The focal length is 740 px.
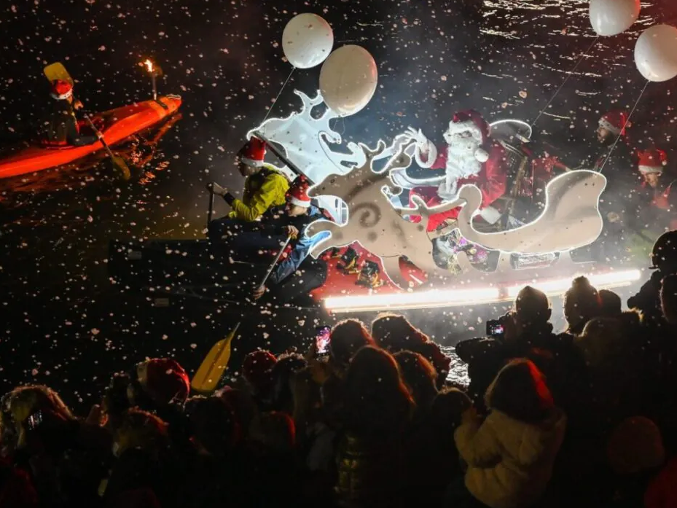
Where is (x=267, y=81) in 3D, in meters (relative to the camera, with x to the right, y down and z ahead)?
(-1.19, -2.92, 12.58)

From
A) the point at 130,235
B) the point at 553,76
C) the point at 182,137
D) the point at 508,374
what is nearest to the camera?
the point at 508,374

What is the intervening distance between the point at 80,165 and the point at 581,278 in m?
8.03

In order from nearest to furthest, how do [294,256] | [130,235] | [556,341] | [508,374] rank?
[508,374] → [556,341] → [294,256] → [130,235]

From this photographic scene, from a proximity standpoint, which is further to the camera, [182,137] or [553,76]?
[553,76]

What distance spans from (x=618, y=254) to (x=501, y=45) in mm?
7338

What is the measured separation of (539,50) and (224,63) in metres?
5.72

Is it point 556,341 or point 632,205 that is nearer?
point 556,341

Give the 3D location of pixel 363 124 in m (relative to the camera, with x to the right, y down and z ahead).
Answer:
(0.30, -1.57, 8.98)

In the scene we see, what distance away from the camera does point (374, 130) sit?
29.6 feet

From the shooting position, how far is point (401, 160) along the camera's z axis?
641 centimetres

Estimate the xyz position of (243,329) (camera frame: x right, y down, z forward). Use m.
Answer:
(-0.79, 0.62, 6.30)

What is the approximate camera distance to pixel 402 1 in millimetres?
14353

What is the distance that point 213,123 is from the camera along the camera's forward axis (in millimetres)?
11383

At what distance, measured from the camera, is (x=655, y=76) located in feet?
21.3

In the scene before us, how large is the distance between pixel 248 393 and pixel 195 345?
3.17m

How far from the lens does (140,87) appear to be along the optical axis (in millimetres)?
11858

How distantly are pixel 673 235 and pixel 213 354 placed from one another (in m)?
3.65

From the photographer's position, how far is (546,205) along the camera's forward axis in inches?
248

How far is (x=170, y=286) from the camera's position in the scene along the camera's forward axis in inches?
247

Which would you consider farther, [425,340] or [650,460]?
[425,340]

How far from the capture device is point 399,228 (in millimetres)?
6245

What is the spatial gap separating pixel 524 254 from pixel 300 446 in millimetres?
4370
